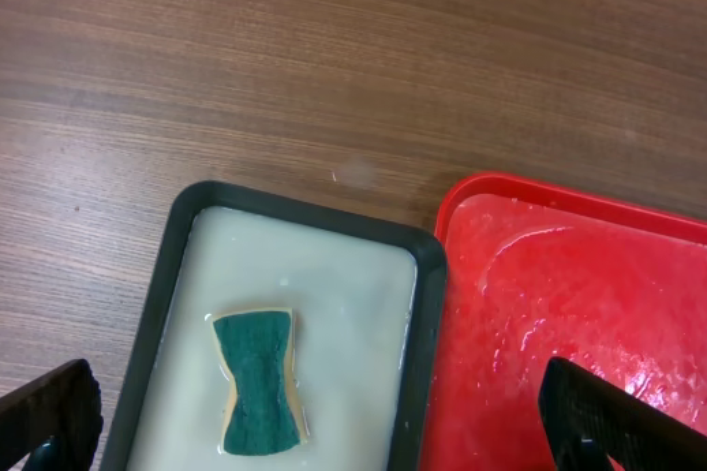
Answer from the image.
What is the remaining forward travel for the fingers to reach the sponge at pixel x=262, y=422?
12.4 centimetres

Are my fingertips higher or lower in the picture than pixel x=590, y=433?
higher

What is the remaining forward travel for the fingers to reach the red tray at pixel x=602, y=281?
22.3 centimetres

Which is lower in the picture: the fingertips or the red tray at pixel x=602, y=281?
the fingertips

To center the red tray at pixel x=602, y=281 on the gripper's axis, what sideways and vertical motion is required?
right: 22.4 centimetres, down: 12.1 centimetres

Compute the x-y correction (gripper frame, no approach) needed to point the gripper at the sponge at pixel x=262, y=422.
left: 3.5 centimetres, down: 16.1 centimetres

